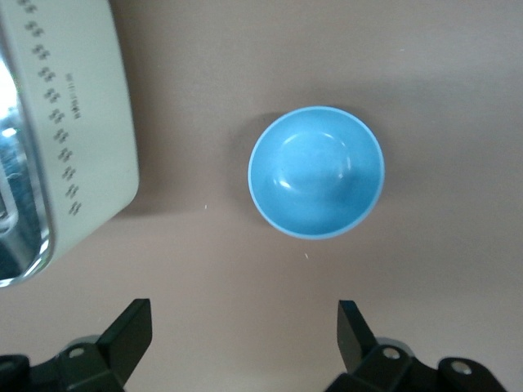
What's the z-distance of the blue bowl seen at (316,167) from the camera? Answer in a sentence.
Along the camera's viewing axis, the blue bowl seen at (316,167) is 0.353m out.
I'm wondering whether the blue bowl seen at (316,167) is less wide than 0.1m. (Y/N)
N
